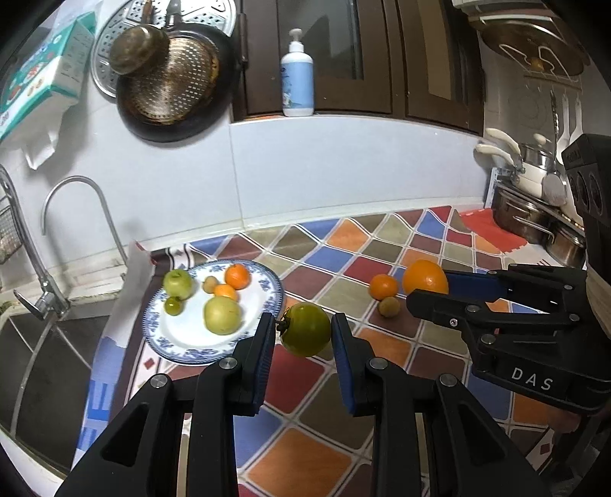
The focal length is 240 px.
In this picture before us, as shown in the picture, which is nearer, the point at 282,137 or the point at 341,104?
the point at 282,137

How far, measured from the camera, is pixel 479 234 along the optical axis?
1.553ft

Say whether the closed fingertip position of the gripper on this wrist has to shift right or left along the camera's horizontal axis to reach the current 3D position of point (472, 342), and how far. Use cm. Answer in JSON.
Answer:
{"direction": "right", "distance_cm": 7.7}

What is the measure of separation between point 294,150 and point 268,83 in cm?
16.5

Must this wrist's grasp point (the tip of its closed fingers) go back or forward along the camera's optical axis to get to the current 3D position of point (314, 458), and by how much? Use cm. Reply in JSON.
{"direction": "forward", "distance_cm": 2.1}

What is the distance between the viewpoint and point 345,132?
0.400 meters

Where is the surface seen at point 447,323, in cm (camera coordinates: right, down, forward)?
(8.2, 3.6, 11.1)

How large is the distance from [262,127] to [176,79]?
17.9 centimetres

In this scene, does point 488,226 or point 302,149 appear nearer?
point 302,149

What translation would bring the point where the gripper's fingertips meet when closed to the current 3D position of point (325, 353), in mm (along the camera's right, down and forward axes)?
(26, 72, 124)

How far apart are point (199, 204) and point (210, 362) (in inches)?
11.67

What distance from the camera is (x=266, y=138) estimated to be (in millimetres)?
375

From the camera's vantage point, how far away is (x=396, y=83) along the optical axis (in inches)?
16.37

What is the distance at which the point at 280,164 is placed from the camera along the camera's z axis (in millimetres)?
408

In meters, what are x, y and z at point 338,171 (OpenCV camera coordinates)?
(0.070, -0.176, 0.440)

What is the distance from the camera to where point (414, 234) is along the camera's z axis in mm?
488

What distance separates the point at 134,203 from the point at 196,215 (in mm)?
138

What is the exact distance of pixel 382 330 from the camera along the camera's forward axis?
276 millimetres

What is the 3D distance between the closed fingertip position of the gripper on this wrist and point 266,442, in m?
0.141

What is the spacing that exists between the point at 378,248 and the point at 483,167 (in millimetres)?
485

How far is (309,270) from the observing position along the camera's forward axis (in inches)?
15.53

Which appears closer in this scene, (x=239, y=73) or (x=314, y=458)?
(x=314, y=458)

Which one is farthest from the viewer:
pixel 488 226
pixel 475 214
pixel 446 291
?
pixel 475 214

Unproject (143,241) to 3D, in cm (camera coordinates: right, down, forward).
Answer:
(-33.1, -3.9, 40.7)

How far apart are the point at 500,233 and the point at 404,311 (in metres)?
0.467

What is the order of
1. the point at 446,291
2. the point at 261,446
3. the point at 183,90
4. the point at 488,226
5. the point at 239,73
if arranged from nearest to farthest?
the point at 446,291, the point at 261,446, the point at 183,90, the point at 239,73, the point at 488,226

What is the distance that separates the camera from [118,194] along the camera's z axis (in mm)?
342
